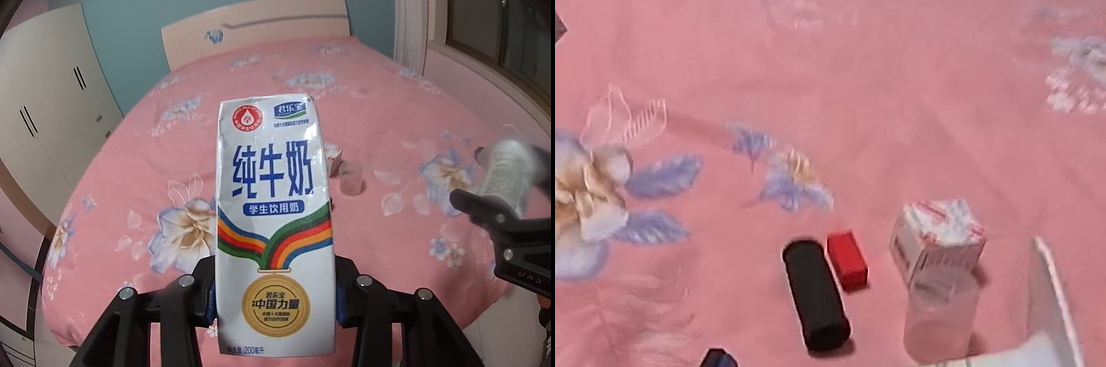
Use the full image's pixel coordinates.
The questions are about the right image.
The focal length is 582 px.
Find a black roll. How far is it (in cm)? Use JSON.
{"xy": [817, 296], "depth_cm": 39.6}
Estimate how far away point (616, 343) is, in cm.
35.7
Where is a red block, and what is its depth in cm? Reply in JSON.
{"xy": [848, 258], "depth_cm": 43.7}
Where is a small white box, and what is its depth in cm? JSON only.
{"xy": [940, 239], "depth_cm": 42.0}
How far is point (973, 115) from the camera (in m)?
0.649
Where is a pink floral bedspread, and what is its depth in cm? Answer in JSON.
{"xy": [1078, 130], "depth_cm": 65.9}
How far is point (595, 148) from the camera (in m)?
0.513
